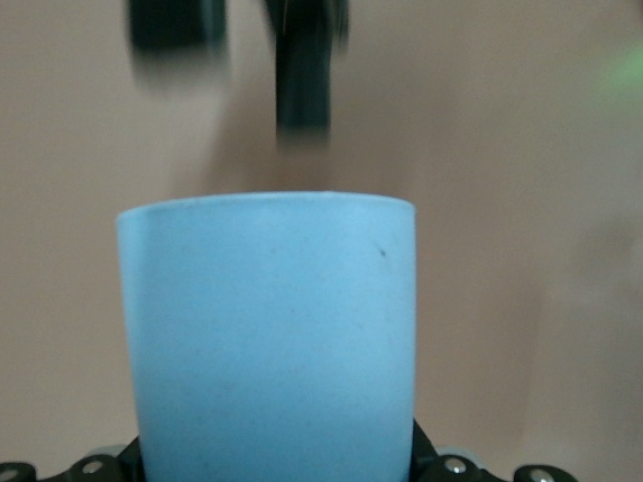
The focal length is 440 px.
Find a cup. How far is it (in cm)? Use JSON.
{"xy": [269, 301], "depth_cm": 8.0}
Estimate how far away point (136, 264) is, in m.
0.090
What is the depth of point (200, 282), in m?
0.081
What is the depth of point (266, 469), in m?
0.086
